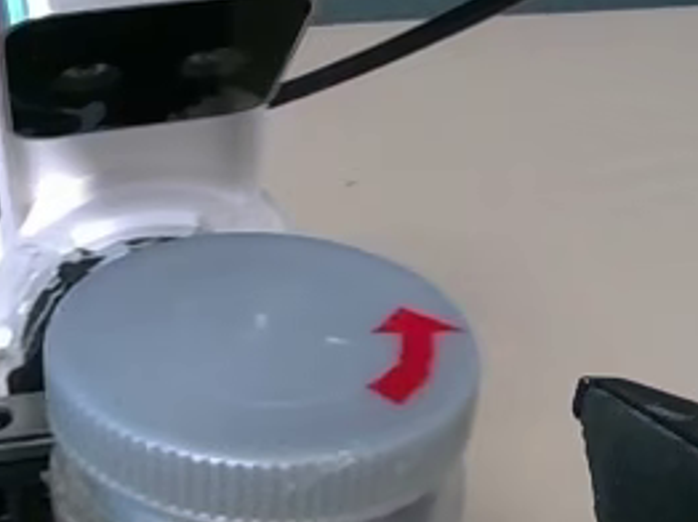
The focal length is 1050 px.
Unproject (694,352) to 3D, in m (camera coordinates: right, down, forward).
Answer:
(0.128, 0.036, 0.417)

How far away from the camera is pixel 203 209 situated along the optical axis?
0.172m

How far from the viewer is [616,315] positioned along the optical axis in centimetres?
43.6

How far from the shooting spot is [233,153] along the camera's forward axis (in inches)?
6.78

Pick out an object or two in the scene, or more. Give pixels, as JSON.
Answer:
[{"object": "ribbed grey cap", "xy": [257, 371]}]

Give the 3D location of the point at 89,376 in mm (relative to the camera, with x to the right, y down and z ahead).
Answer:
(-26, 12, 102)

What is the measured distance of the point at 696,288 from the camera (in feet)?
1.494

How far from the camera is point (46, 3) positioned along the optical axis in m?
0.118

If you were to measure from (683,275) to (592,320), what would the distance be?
0.191 feet

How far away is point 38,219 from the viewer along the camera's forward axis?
0.167 meters

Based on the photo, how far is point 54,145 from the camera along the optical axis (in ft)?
0.514

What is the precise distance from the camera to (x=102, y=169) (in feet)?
0.539
